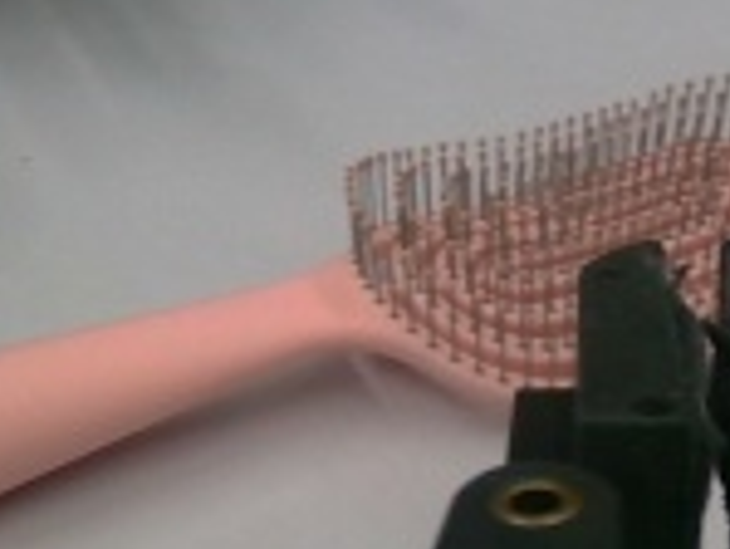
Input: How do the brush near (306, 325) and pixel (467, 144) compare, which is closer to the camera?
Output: The brush near (306, 325).
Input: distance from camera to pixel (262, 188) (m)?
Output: 0.283 m.
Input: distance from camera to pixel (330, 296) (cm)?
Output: 21.5 cm.
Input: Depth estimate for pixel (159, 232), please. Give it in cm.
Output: 27.1 cm.
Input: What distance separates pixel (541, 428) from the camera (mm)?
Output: 84 mm.
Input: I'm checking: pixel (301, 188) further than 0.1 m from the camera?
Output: Yes.
